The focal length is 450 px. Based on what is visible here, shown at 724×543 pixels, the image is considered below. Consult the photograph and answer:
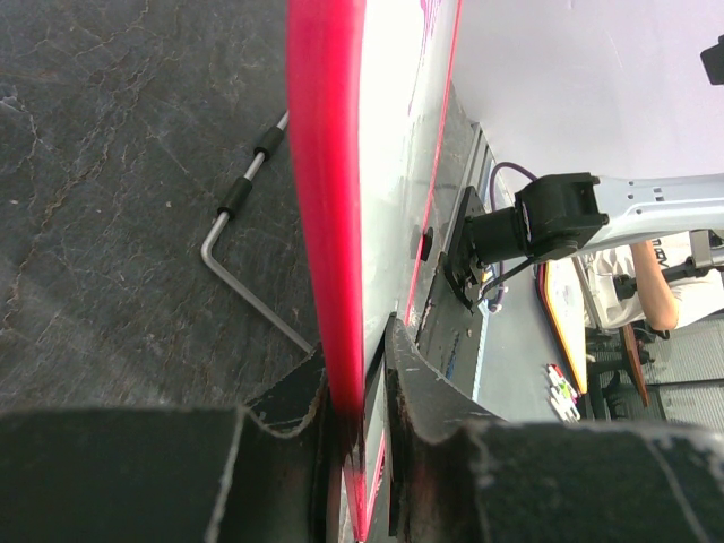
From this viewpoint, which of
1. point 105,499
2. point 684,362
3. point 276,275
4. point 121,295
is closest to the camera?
point 105,499

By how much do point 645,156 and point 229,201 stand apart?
2.455ft

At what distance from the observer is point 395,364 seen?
0.325 ft

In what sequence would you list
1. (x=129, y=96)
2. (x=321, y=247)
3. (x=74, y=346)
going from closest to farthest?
1. (x=321, y=247)
2. (x=74, y=346)
3. (x=129, y=96)

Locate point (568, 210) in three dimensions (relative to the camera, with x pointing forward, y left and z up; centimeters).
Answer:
(45.9, -20.7, 6.4)

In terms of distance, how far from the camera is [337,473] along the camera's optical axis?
0.089m

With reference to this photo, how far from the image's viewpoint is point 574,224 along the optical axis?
1.493ft

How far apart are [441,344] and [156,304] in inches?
11.78

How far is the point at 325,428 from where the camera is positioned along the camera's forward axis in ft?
0.246

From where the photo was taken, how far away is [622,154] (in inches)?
29.31

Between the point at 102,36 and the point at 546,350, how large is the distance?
745 mm

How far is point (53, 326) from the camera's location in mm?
163

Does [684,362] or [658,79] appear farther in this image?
[684,362]

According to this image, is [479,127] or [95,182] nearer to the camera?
[95,182]

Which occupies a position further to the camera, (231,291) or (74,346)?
(231,291)

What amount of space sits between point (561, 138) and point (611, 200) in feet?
1.147

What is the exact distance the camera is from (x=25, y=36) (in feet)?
0.586

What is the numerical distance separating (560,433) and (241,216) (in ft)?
0.802

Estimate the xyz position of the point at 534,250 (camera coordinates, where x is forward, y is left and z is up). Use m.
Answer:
(0.495, -0.185, 0.025)

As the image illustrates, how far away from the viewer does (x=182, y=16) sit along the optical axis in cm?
25.6

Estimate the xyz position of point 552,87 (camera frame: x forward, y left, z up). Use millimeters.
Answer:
(704, -294, 296)

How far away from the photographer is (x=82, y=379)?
0.547 ft

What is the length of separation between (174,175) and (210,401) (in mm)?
115
